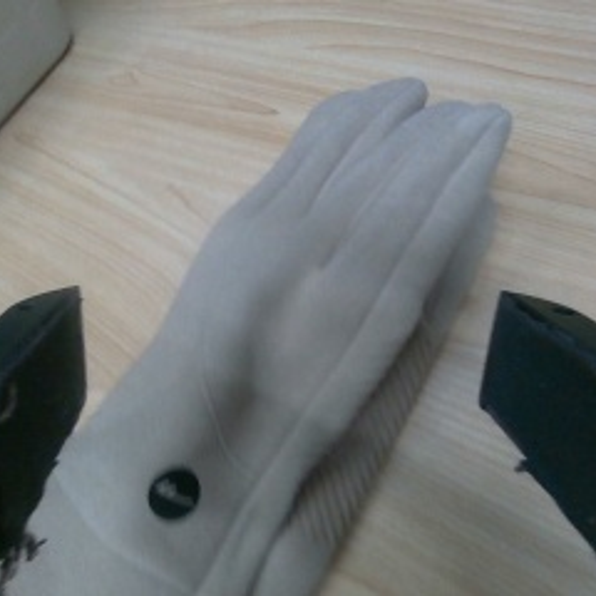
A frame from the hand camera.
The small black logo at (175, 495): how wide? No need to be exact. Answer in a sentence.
To grasp the small black logo at (175, 495), the gripper must open about 14mm.
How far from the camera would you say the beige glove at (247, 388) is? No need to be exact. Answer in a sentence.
From the viewpoint of this photo, the beige glove at (247, 388) is 161mm away.
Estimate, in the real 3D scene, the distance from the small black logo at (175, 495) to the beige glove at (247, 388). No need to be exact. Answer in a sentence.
The Euclidean distance from the small black logo at (175, 495) to the beige glove at (247, 388) measures 36mm.
